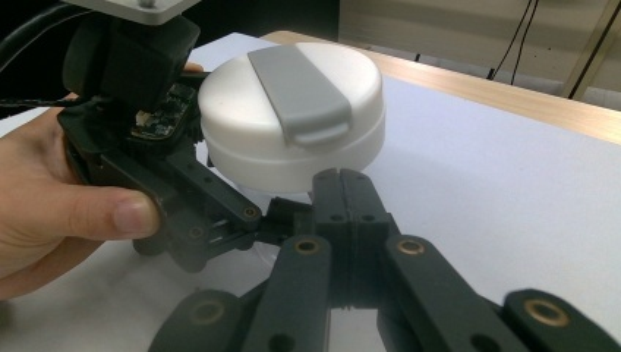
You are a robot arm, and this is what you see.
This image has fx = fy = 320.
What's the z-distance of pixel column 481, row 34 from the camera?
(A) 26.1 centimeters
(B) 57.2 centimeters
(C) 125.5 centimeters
C
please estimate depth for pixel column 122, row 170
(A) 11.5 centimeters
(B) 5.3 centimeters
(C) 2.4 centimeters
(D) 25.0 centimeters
A
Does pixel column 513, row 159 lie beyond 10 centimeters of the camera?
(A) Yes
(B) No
A
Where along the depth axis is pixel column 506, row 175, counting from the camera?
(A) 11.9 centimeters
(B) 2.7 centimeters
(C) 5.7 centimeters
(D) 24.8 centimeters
D
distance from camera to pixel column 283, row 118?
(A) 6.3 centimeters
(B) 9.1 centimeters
B
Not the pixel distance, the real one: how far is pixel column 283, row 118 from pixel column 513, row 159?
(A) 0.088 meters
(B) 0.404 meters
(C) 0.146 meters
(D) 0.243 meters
D
